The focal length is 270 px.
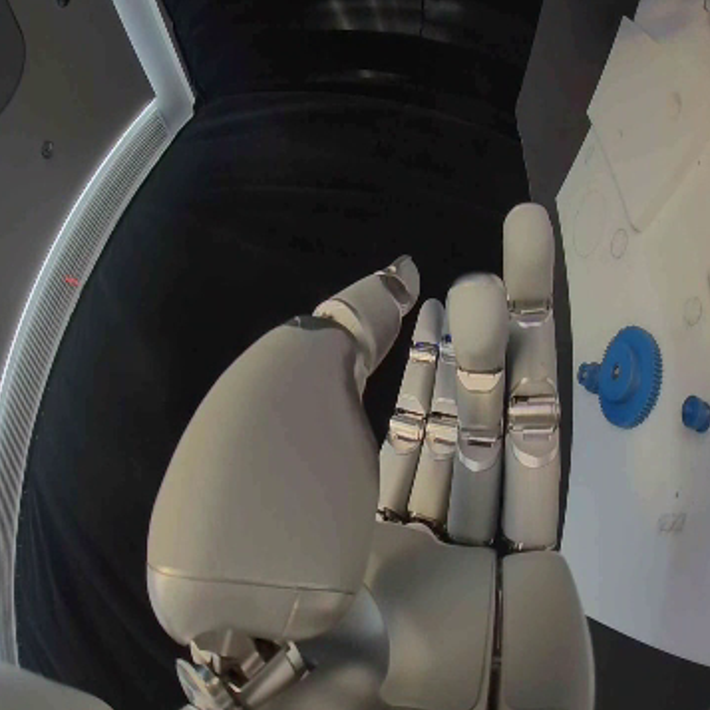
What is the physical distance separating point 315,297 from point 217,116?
3.579 ft

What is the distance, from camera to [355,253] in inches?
26.90

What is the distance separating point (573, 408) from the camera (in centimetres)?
22.8

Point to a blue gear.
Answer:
[629, 376]

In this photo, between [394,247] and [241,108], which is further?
[241,108]

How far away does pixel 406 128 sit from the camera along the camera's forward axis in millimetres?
786

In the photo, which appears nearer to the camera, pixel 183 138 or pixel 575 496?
pixel 575 496

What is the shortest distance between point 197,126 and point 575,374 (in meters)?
1.65

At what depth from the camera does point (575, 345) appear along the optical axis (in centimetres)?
24.2

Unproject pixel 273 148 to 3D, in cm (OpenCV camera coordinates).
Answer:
(-29.8, -61.3, 87.4)

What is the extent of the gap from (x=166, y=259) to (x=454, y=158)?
101.5 centimetres

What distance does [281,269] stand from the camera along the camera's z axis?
71.2 centimetres

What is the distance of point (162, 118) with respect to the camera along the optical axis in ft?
3.41

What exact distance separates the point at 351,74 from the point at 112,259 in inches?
48.43

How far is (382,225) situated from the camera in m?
0.69

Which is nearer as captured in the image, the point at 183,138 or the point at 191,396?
the point at 191,396

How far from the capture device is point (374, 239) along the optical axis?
2.246 ft

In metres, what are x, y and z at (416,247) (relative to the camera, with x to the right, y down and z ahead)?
(0.155, -0.217, 0.657)
